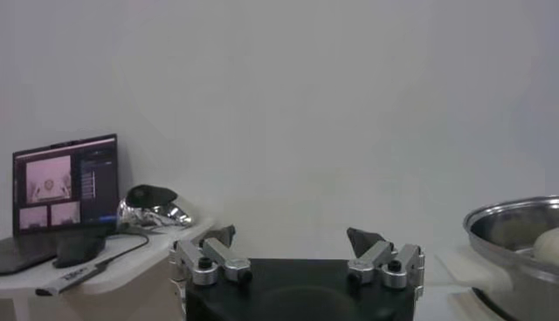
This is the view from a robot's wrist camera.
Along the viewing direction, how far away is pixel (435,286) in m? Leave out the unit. 0.61
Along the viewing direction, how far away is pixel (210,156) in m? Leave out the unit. 0.72
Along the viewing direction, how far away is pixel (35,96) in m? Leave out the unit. 0.83
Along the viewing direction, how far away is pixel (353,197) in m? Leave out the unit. 0.66
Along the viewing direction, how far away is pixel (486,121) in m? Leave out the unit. 0.59
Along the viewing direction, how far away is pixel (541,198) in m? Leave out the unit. 0.41
